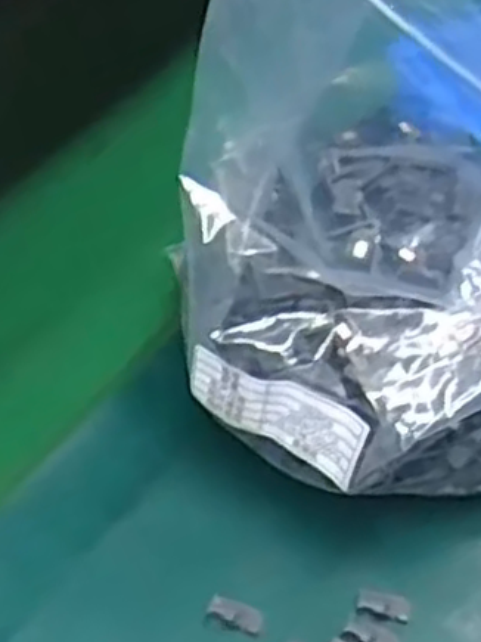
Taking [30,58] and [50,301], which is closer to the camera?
[50,301]

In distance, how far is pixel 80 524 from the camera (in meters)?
0.42

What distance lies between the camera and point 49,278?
513 mm

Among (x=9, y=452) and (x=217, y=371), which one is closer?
(x=217, y=371)

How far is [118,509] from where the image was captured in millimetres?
427

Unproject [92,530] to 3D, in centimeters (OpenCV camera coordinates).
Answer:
(-6.2, 8.8, 42.3)

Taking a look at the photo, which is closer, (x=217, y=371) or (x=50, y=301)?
(x=217, y=371)

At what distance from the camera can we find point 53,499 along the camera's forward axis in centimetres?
43.0

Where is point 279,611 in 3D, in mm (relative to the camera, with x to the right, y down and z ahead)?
(16, 118, 404)

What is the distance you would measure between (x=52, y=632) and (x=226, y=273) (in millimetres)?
158

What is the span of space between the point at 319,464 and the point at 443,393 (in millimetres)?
58

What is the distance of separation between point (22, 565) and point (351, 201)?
0.20 meters

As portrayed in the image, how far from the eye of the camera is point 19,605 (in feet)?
1.33

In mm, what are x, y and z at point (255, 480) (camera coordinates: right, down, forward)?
(7, 69, 434)

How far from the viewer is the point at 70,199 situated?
54.4 centimetres

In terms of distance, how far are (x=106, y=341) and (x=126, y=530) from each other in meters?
0.11

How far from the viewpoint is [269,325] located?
0.36 m

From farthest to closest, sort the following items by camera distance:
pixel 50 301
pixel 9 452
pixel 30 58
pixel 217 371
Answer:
pixel 30 58 > pixel 50 301 > pixel 9 452 > pixel 217 371

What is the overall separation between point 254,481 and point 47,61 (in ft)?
1.15

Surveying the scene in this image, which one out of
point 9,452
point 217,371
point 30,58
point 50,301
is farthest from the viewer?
point 30,58

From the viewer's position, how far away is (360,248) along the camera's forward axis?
0.40 meters

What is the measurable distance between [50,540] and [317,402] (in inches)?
5.38

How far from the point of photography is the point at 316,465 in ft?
1.23
